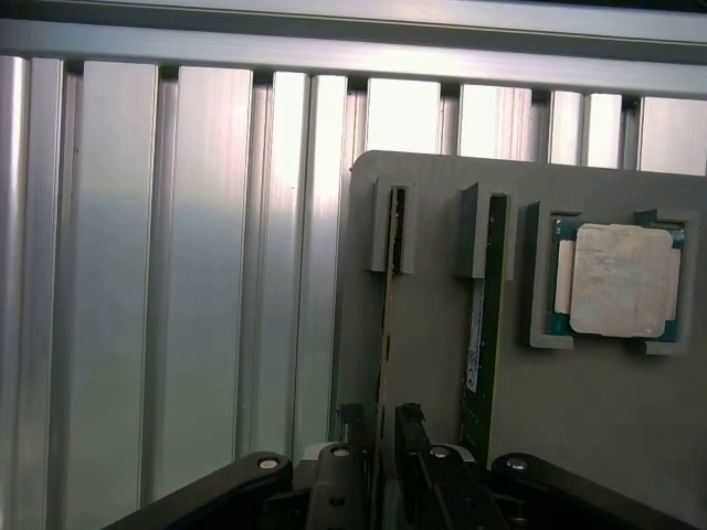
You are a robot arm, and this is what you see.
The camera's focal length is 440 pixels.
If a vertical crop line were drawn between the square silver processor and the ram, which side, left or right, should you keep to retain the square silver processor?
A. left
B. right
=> B. right
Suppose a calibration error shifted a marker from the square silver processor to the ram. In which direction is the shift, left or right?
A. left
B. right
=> A. left
